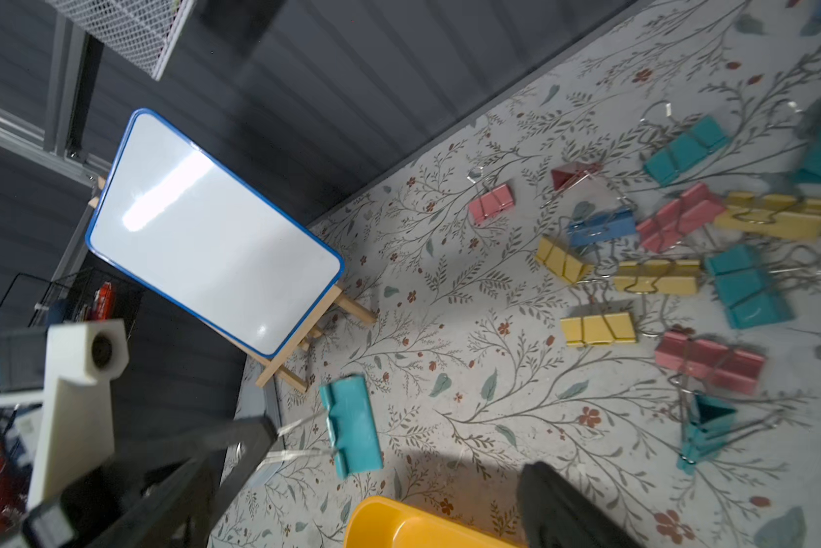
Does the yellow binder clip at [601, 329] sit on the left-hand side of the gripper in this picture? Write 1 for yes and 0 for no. 0
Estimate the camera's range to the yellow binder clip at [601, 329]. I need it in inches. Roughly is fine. 11 inches
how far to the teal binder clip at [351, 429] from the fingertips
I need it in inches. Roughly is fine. 4 inches
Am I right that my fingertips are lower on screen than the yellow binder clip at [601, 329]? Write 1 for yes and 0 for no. 1
